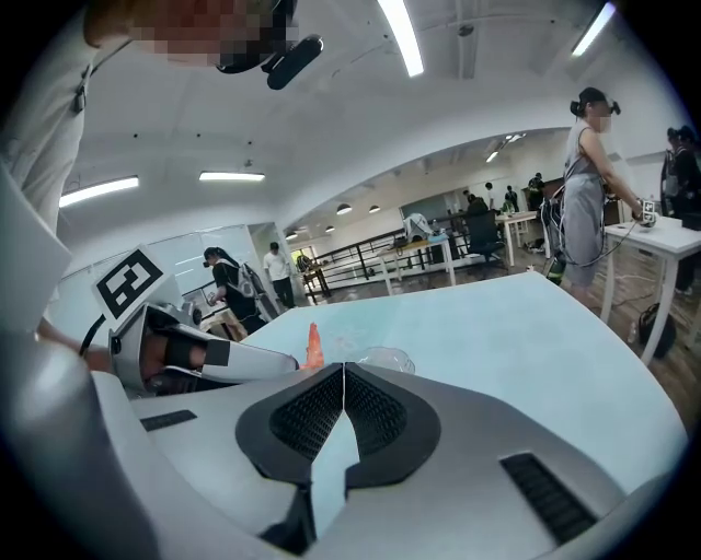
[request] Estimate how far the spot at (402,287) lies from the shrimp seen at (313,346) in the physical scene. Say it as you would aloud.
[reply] nine feet
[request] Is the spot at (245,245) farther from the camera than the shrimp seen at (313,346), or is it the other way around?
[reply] the spot at (245,245)
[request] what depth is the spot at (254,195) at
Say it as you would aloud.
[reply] twelve feet
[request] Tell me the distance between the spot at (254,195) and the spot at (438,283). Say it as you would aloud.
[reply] fifteen feet
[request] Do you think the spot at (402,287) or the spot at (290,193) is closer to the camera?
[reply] the spot at (402,287)
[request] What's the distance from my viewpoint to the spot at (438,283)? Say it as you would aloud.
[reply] seven feet
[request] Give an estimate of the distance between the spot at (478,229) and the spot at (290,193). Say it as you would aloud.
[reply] thirteen feet
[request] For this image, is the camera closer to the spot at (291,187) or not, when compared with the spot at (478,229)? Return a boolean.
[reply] false
